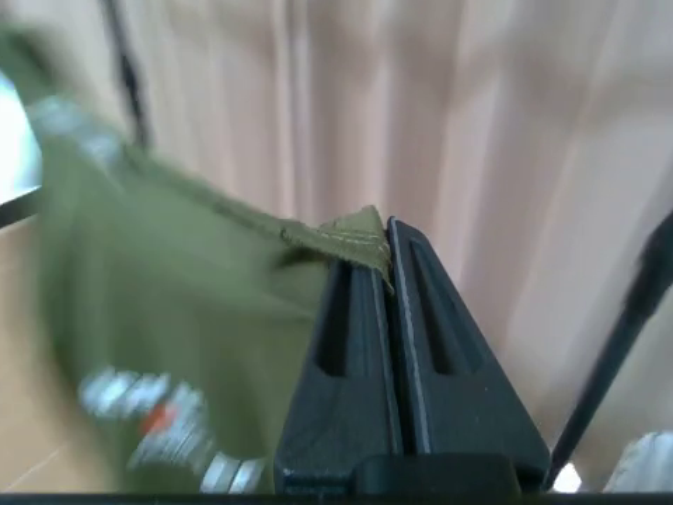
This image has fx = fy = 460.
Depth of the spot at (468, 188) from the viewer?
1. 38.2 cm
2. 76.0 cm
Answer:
2
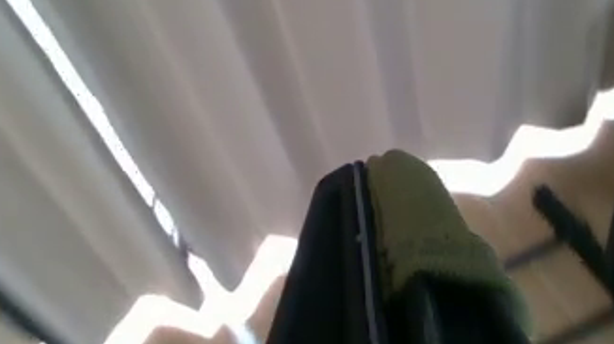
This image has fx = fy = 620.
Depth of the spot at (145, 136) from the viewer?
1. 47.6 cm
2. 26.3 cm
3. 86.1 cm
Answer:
3
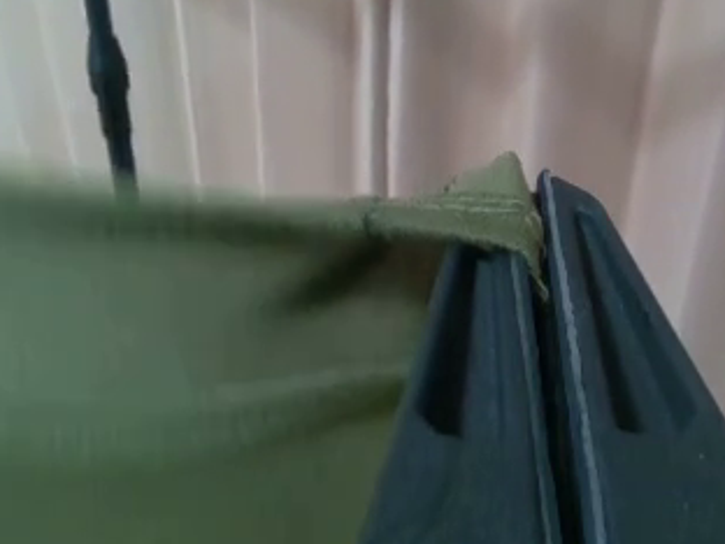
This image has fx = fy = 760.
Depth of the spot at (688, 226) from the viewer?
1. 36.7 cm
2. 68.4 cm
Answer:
2
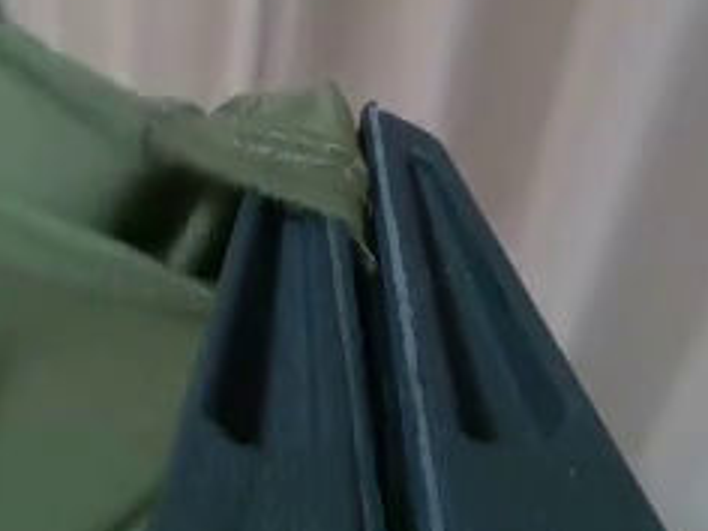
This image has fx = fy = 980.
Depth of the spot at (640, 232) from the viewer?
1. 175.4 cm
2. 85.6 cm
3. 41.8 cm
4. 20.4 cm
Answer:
2
